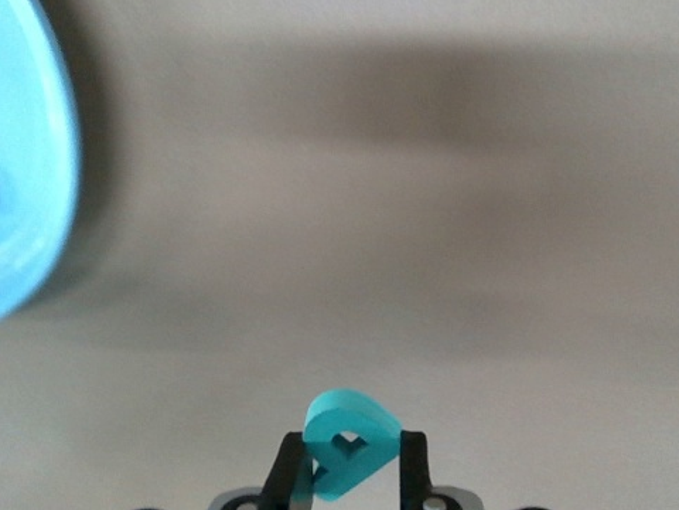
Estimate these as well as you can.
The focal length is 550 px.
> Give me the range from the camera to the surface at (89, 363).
26.3 centimetres.
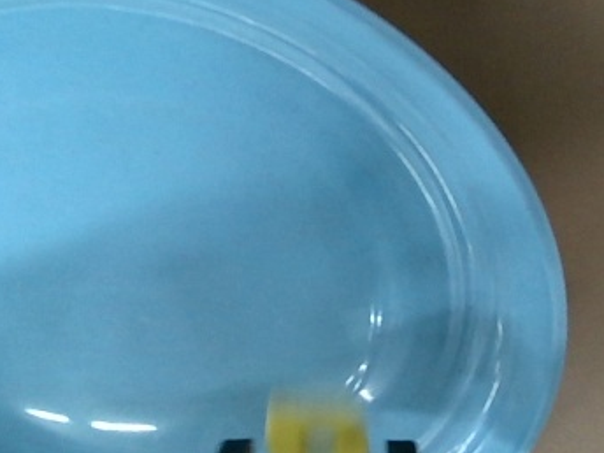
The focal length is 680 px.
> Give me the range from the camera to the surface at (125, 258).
16.2 centimetres.
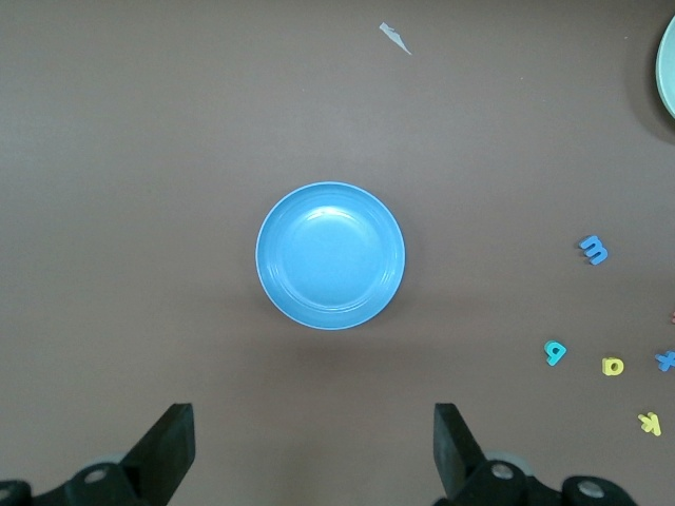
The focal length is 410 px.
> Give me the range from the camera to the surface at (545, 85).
53.1 centimetres.
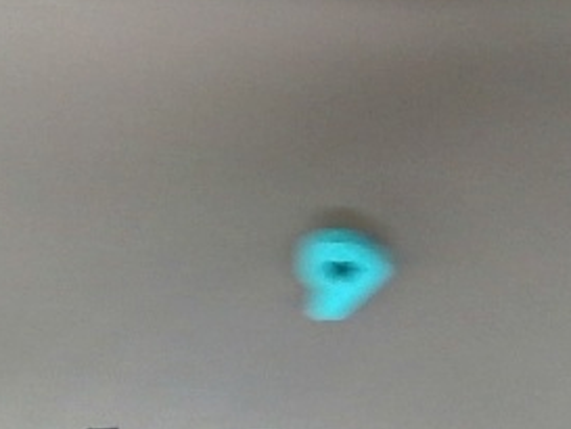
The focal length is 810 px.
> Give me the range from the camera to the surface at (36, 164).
27.0 centimetres.
